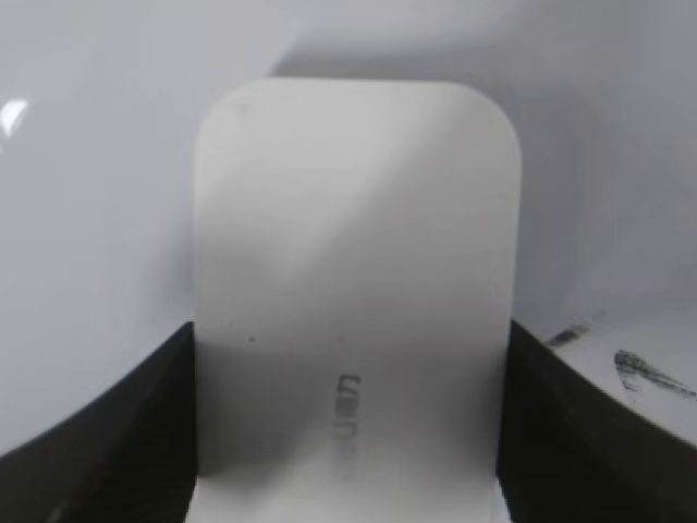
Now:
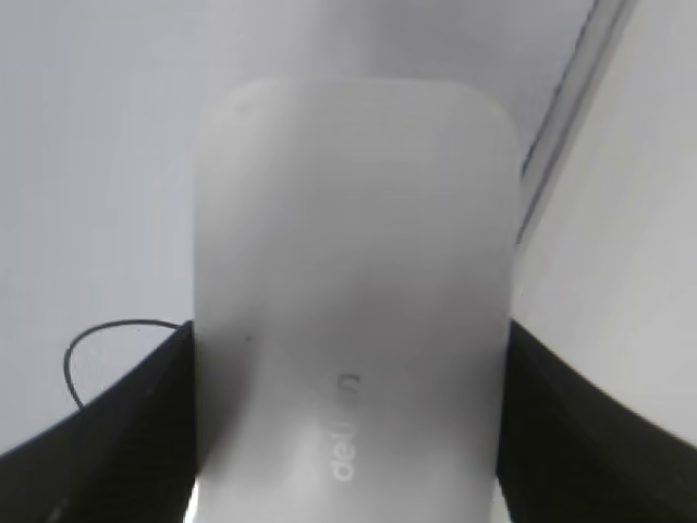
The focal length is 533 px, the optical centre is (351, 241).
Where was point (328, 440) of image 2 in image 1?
moved
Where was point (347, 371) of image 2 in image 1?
moved
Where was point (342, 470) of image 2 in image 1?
moved
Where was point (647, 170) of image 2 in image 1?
out of view
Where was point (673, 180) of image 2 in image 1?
out of view
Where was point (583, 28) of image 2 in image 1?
out of view
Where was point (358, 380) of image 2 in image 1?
moved
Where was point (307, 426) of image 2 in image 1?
moved
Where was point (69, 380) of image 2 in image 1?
out of view
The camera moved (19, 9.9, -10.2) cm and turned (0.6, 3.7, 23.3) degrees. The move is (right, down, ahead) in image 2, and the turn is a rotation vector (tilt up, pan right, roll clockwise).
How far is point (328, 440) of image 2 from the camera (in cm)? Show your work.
Same point in image 1: it moved, so can't triangulate
Estimated depth ~ 10.1 cm
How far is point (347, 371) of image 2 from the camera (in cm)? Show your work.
Same point in image 1: it moved, so can't triangulate
Estimated depth ~ 9.9 cm
